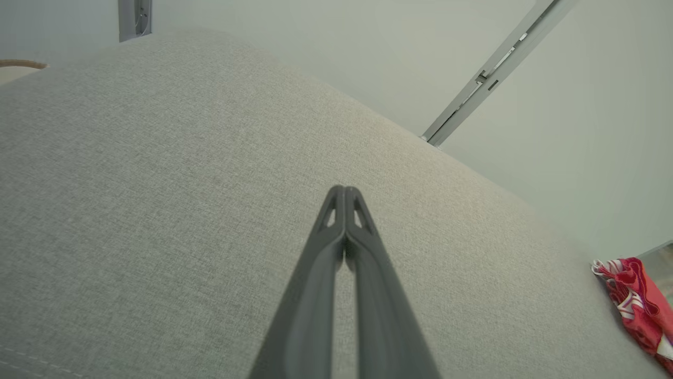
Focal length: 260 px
Pixel column 225, row 15 appears at a camera distance of 75.1 cm.
Pixel column 230, row 292 and pixel column 213, row 307 are 1.4 cm apart.
The difference in camera distance, pixel column 568, row 266 minus pixel column 117, row 112, is 21.0 cm.
